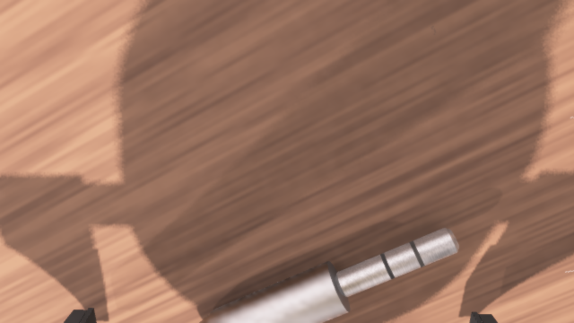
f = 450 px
- distance from camera to the plug near 331,289: 10.5 centimeters
- pixel 305,48 depth (from camera): 9.3 centimeters
- Distance (the plug near 331,289, pixel 470,269): 4.0 centimeters
